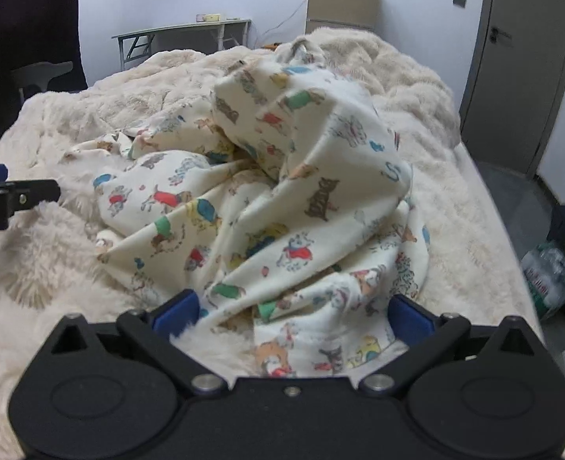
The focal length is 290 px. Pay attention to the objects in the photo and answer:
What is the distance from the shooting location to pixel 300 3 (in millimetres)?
1525

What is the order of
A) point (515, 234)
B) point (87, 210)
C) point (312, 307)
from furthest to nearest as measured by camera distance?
point (515, 234) > point (87, 210) > point (312, 307)

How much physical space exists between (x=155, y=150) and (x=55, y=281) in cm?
12.6

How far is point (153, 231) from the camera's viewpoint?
0.13 m

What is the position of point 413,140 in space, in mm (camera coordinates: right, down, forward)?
(181, -125, 364)

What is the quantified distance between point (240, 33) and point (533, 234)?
2276 millimetres

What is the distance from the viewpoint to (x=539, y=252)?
770 mm

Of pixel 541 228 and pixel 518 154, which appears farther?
pixel 518 154

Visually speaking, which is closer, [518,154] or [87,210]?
[87,210]

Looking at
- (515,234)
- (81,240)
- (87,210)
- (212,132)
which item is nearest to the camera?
(81,240)

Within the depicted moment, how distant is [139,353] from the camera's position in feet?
0.23

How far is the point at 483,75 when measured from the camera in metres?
1.40

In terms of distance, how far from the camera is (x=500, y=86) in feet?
4.54

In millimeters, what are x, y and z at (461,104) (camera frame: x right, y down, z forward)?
(1223, -866, 1608)

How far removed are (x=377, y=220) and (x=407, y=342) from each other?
0.05 meters

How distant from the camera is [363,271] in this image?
11.6 cm

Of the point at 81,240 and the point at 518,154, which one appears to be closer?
the point at 81,240

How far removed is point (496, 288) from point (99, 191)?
0.31 meters

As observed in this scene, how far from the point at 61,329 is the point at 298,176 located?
106mm

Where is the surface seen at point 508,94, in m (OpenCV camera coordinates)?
(1.543, -0.937, 1.390)

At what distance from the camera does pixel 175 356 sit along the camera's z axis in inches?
2.65

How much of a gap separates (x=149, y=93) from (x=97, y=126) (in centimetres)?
15.6

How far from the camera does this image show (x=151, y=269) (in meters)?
0.13
